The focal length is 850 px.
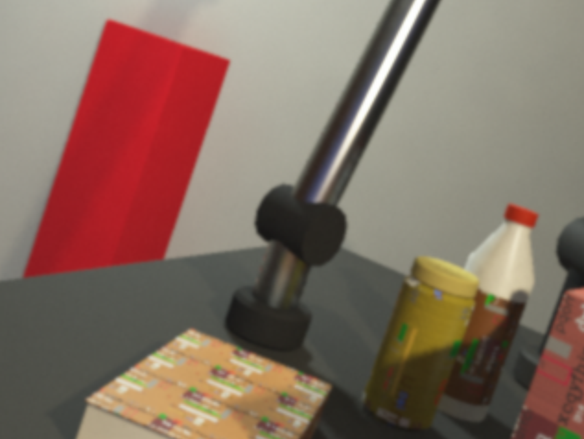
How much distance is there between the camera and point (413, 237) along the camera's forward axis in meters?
2.91

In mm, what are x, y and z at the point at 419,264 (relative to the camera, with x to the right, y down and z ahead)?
(105, 37, 698)

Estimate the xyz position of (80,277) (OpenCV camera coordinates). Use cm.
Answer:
(-19.4, 5.2, 82.1)

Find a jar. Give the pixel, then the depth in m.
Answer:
[420, 344], 0.690 m

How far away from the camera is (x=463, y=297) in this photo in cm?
69.1

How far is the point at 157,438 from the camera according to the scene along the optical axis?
0.51 meters

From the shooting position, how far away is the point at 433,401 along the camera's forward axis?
0.71 meters

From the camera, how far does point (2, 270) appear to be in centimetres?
267.7

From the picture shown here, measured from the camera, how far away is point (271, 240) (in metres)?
0.80

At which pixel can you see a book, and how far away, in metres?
[205,427], 0.530 metres

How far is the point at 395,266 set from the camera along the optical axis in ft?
9.61

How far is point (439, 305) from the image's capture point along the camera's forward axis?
26.91 inches
